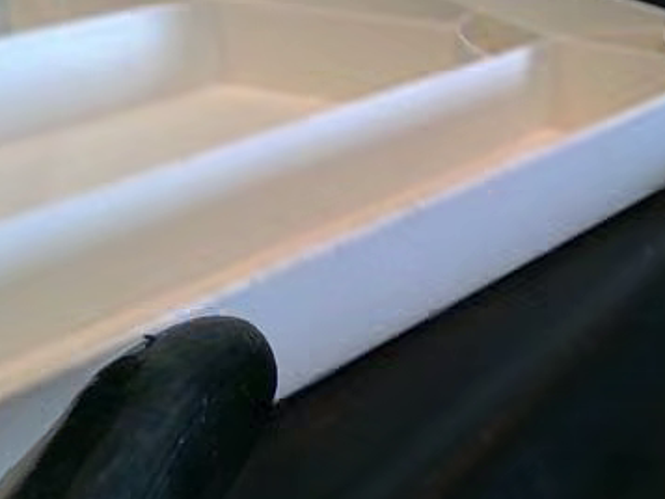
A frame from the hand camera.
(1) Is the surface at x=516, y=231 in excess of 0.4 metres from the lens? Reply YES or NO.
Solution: NO
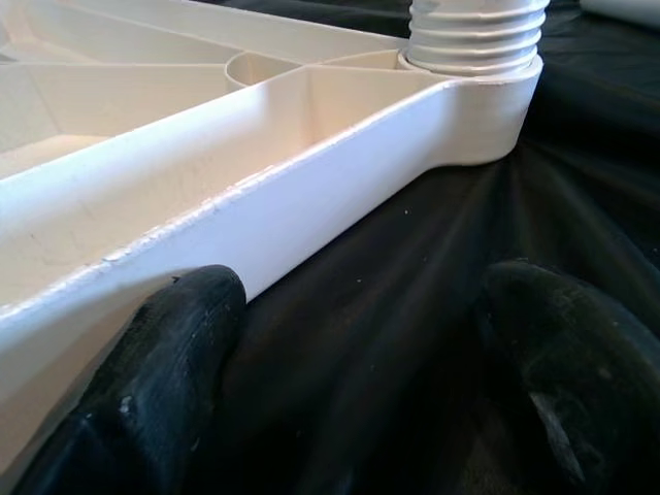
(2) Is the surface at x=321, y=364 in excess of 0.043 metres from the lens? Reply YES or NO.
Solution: YES
